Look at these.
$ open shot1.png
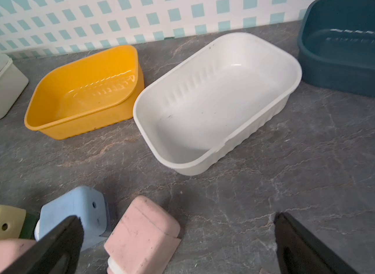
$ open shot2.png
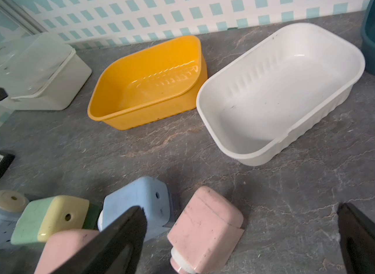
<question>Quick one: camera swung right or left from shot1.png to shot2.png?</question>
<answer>Left</answer>
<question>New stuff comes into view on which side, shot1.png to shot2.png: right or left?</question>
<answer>Left</answer>
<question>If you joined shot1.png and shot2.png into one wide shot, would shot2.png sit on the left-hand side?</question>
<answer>Yes</answer>
